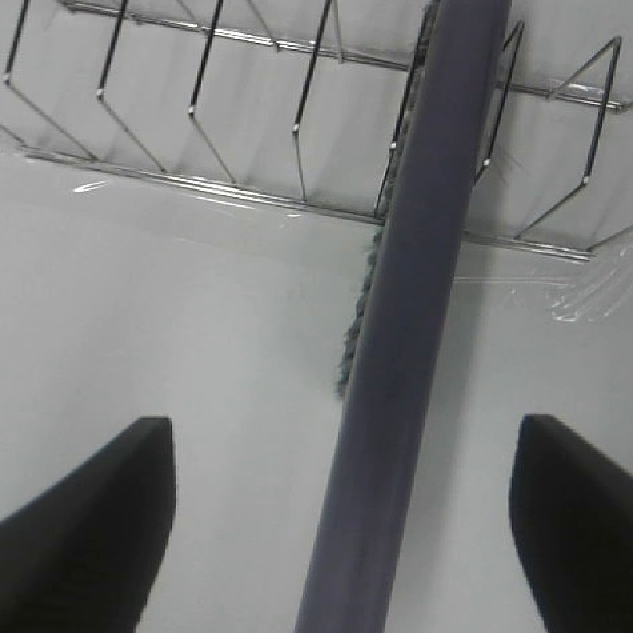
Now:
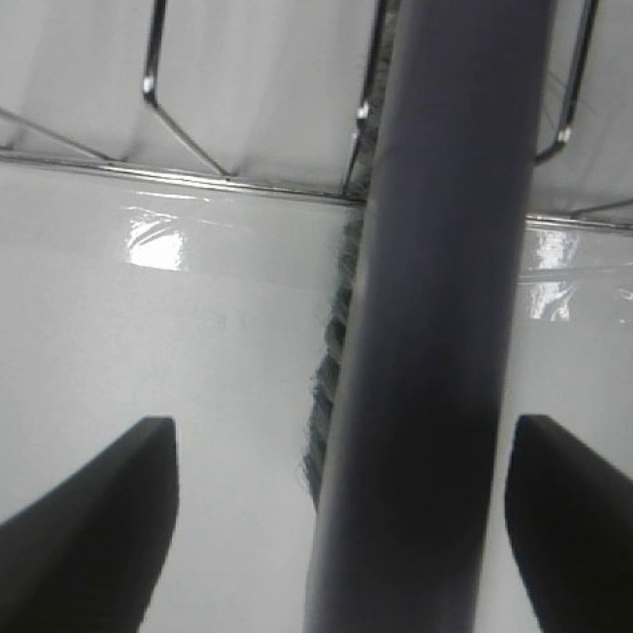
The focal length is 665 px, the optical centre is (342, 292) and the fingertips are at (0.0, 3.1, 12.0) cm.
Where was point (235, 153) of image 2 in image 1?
[309, 187]
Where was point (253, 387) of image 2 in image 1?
[307, 338]
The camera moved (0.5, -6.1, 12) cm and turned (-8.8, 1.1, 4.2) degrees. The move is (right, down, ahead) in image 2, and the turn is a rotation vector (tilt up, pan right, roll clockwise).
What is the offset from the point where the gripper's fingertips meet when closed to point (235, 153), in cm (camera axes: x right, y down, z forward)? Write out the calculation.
Same point in image 1: (309, 187)
Lens distortion: small
Without the rotation = (309, 187) rotated by (8.8, -1.1, -4.2) degrees = (283, 82)
Disparity in y = 82 - 153 = -71 px
Pixels from centre = 82 - 292 = -210 px
Depth = (focal length * move down - pixels from centre * move ahead) / disparity = (665 * (-6.1) - (-210) * 12) / (-71) = (-4056.5 - (-2520)) / (-71) = -1536.5 / (-71) = 21.6 cm
Right of the camera = (x - centre x) * depth / focal length = (235 - 342) * 21.6 / 665 = -3.5 cm
Down from the camera = (y - centre y) * depth / focal length = (153 - 292) * 21.6 / 665 = -4.5 cm
From the fingertips = (right, down, depth) - fingertips = (-3.5, -4.5, 21.6) - (0.0, 3.1, 12.0) = (-3.5, -7.6, 9.6) cm
Is that point where the fingertips would close? no
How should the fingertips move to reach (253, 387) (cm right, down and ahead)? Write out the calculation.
Same point in image 1: (307, 338)
Lens distortion: small
Without the rotation = (307, 338) rotated by (8.8, -1.1, -4.2) degrees = (294, 239)
Disparity in y = 239 - 387 = -148 px
Pixels from centre = 239 - 292 = -53 px
Depth = (focal length * move down - pixels from centre * move ahead) / disparity = (665 * (-6.1) - (-53) * 12) / (-148) = (-4056.5 - (-636)) / (-148) = -3420.5 / (-148) = 23.1 cm
Right of the camera = (x - centre x) * depth / focal length = (253 - 342) * 23.1 / 665 = -3.1 cm
Down from the camera = (y - centre y) * depth / focal length = (387 - 292) * 23.1 / 665 = 3.3 cm
From the fingertips = (right, down, depth) - fingertips = (-3.1, 3.3, 23.1) - (0.0, 3.1, 12.0) = (-3.1, 0.2, 11.1) cm
Is that point where the fingertips would close? no
